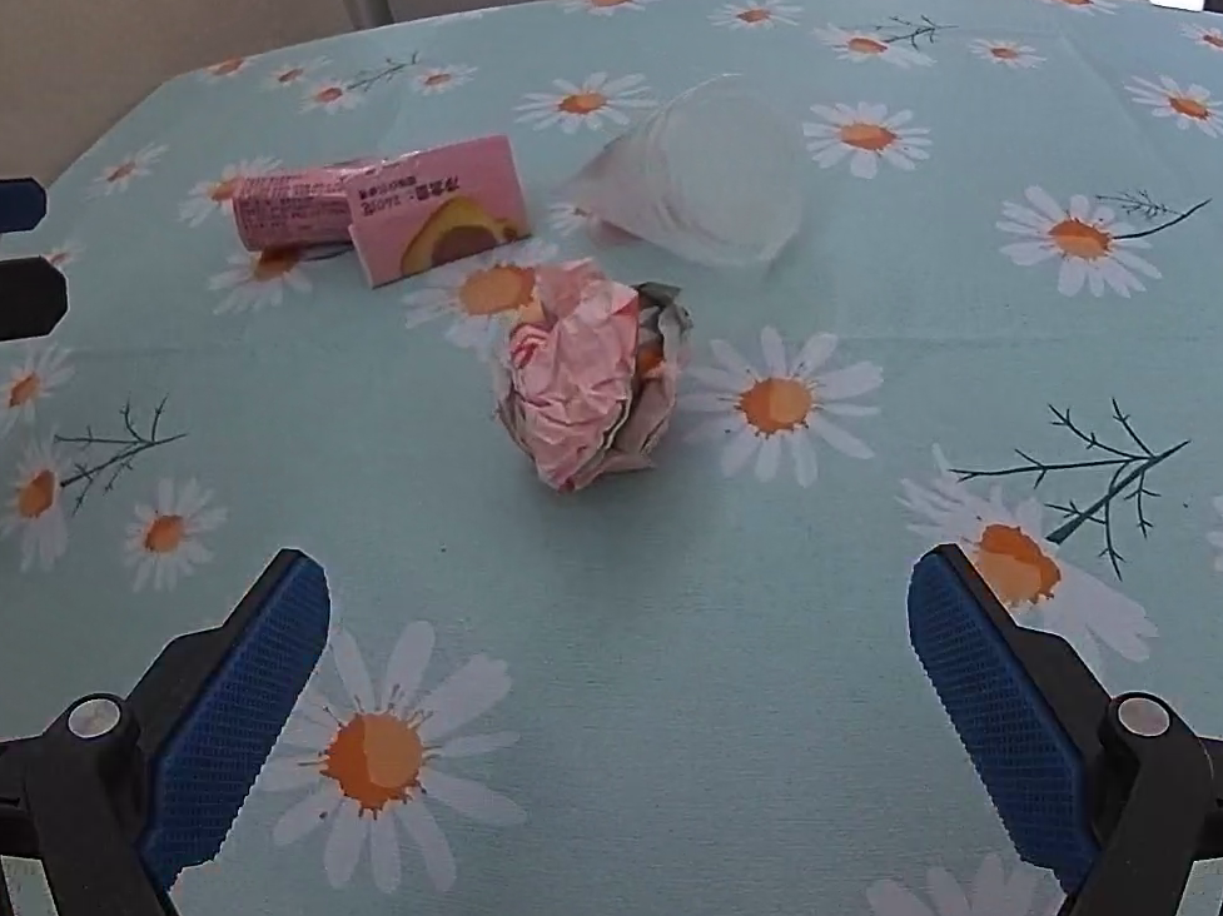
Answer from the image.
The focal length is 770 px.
[request] Which is it for the crumpled pink wrapper ball to reach the pink carton @ x=440, y=228: farther from the camera, or closer to it?
a) closer b) farther
[reply] b
[request] If the pink roll-shaped packet were picked up and set down at the crumpled pink wrapper ball, which way would it have moved across the image: left or right?
a) right b) left
[reply] a
[request] Depth from the camera, the pink roll-shaped packet as reference: is the crumpled pink wrapper ball farther or closer?
a) closer b) farther
[reply] a
[request] Is the gripper opening of 20 millimetres too narrow to fit around the crumpled pink wrapper ball?
a) No b) Yes
[reply] b
[request] To get to the pink carton @ x=440, y=228, what vertical direction in the photo does the crumpled pink wrapper ball need to move in?
a) down b) up
[reply] b
[request] with the crumpled pink wrapper ball as reference, is the pink roll-shaped packet up or down in the image
a) up b) down
[reply] a
